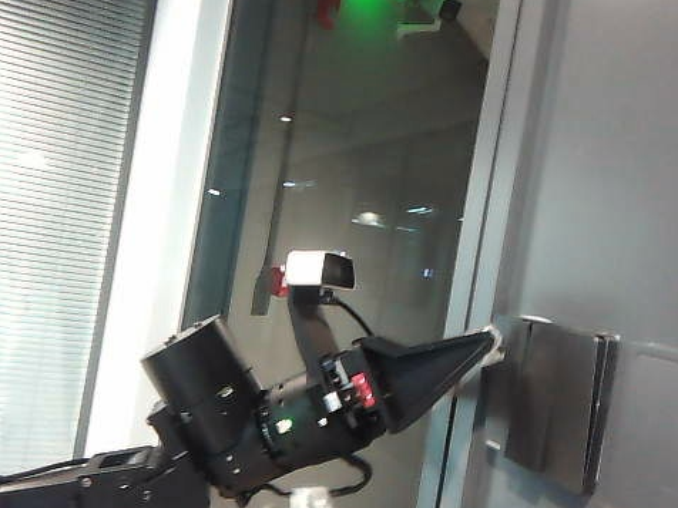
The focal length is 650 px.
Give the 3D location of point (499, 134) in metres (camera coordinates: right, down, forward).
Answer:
(0.104, -0.078, 0.421)

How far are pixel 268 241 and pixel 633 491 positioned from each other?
1.545 m

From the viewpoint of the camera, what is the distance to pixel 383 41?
1.996m

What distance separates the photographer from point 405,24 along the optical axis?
80.50 inches

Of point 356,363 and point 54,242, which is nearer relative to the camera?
point 356,363

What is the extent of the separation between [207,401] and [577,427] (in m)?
0.221

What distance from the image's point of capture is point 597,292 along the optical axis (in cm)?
33.5

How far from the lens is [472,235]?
433 millimetres

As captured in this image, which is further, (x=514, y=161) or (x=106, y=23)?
(x=106, y=23)

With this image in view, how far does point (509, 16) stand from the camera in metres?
0.432

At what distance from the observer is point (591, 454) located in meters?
0.317

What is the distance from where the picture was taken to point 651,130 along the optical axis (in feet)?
1.051

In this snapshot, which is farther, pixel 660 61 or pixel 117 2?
pixel 117 2

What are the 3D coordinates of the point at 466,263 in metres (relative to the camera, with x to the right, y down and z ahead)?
(0.086, 0.007, 0.433)

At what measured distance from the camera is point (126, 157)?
75.67 inches

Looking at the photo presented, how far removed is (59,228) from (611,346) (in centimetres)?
180.5

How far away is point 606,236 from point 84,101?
5.917 feet

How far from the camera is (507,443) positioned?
0.376 metres

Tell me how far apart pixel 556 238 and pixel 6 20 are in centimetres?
183.4

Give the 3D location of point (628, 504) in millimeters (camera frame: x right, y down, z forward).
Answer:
(133, 115, 295)

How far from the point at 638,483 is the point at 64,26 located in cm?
192.7
